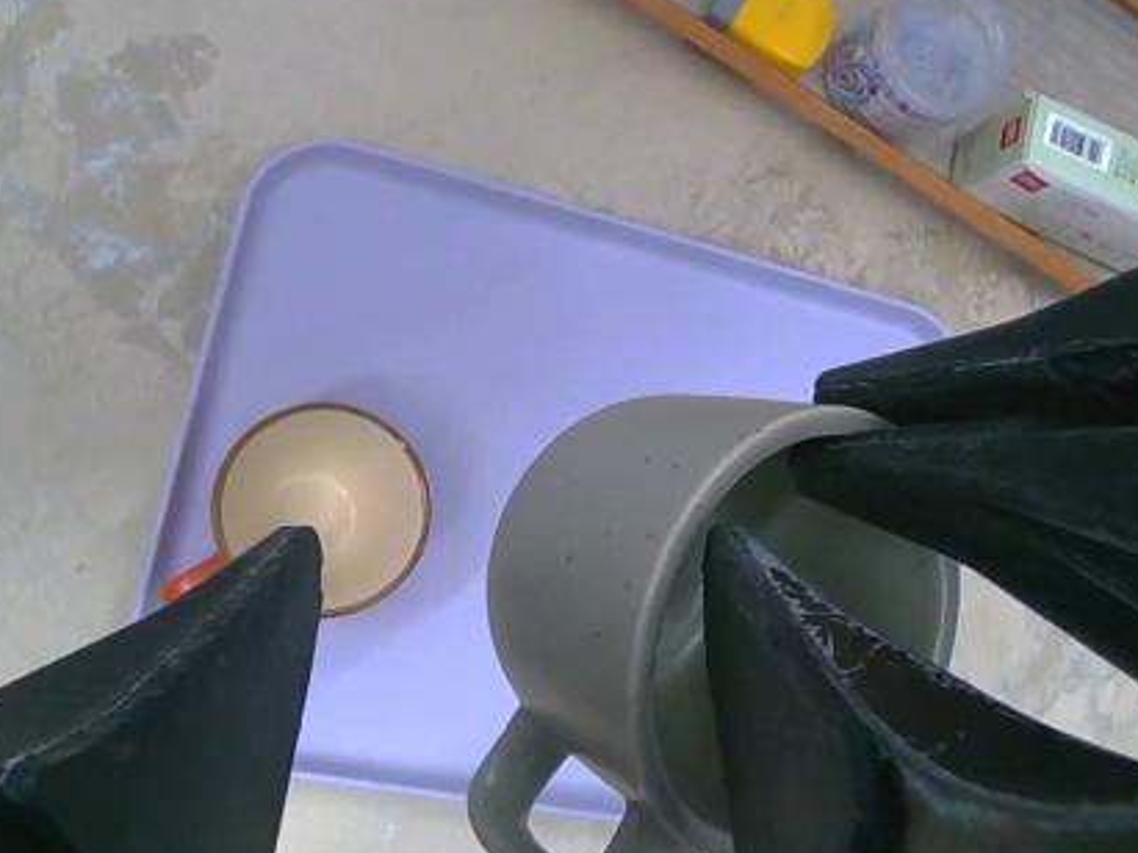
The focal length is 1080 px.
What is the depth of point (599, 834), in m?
0.386
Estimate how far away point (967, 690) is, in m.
0.088
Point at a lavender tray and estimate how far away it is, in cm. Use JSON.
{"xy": [466, 308], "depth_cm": 41.0}
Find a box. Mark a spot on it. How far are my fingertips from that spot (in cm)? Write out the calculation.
Where the fingertips would meet: at (510, 548), depth ≈ 14.8 cm
Box: at (1064, 175), depth ≈ 44.8 cm
Forward = object depth - fingertip depth = 44.8 - 14.8 = 30.0 cm
Right of the fingertips ≈ 21.5 cm
Down from the fingertips ≈ -10.5 cm
Straight-line distance = √(forward² + right² + down²) = √(30.0² + 21.5² + (-10.5)²) = 38.4 cm
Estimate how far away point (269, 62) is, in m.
0.408
